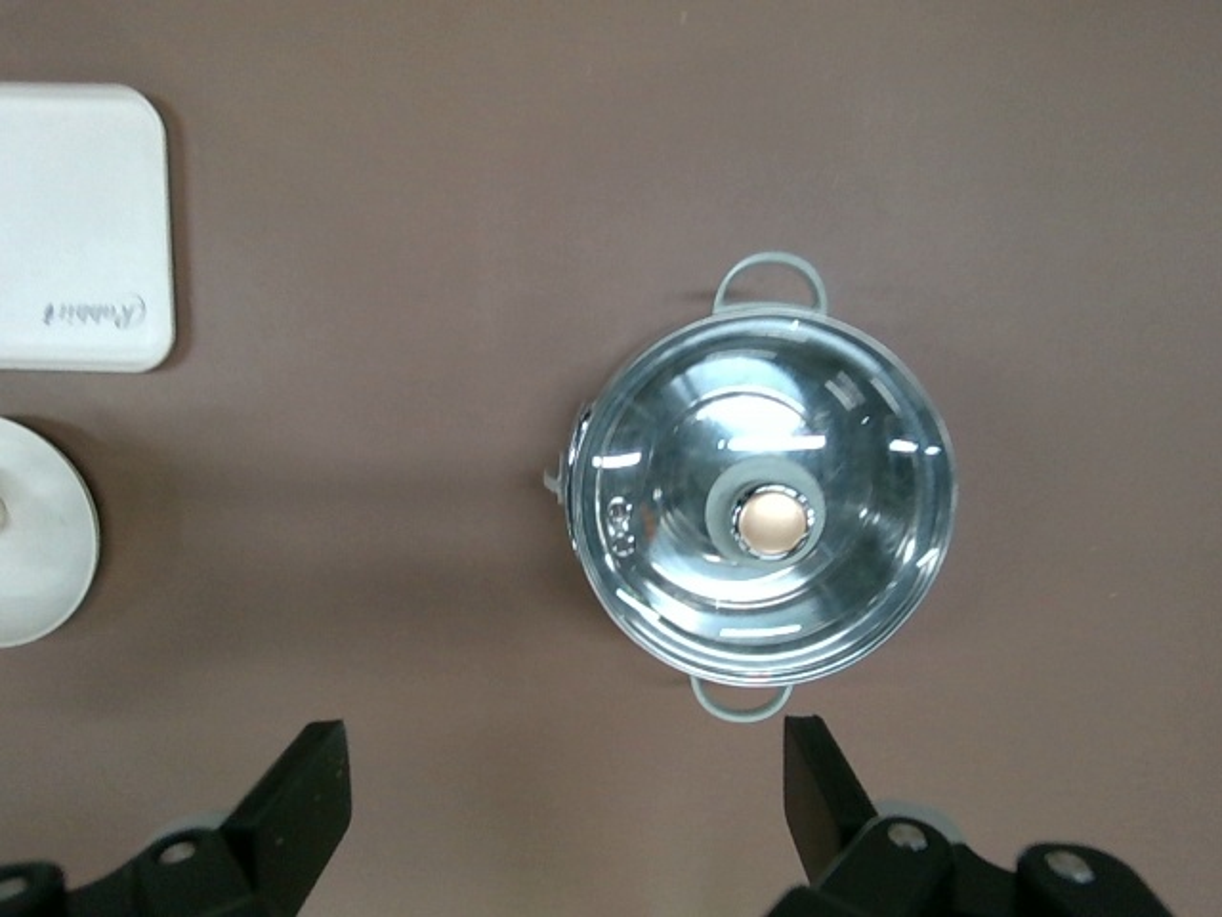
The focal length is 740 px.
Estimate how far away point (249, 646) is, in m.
0.638
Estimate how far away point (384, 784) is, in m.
0.648
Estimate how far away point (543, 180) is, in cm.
57.5
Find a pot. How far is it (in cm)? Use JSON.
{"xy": [753, 486], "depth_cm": 42.3}
